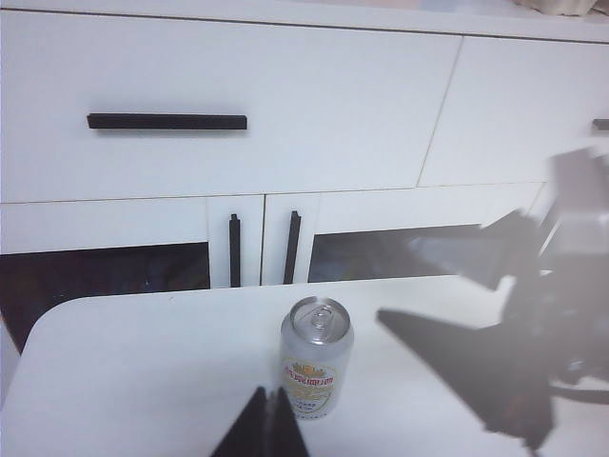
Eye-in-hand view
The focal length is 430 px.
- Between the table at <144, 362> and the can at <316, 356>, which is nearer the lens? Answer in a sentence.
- The nearer to the camera, of the can at <316, 356> and the table at <144, 362>, is the can.
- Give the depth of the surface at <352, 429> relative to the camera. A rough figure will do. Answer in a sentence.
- The distance between the lens and the surface at <352, 429> is 42 cm.
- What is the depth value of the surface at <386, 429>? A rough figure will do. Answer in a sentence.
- From the lens, the surface at <386, 429> is about 43 cm away.
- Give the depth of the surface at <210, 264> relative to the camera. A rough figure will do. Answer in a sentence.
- In camera coordinates, the surface at <210, 264> has a depth of 58 cm.
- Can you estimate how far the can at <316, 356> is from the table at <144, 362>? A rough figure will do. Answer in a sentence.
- A string stretched from the table at <144, 362> to the can at <316, 356> would measure 21 cm.
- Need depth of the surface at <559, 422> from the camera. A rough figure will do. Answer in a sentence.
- The estimated depth of the surface at <559, 422> from the camera is 45 cm.
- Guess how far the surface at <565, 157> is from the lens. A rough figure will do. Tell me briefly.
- The depth of the surface at <565, 157> is 22 cm.
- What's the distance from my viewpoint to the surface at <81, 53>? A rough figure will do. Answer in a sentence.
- From the lens, the surface at <81, 53> is about 39 cm away.
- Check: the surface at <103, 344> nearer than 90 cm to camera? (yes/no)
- yes
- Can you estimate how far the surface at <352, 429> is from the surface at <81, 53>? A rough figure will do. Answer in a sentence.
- Between the surface at <81, 53> and the surface at <352, 429>, the distance is 43 cm.
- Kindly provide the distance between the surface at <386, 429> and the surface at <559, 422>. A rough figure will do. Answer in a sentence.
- A string stretched from the surface at <386, 429> to the surface at <559, 422> would measure 19 cm.
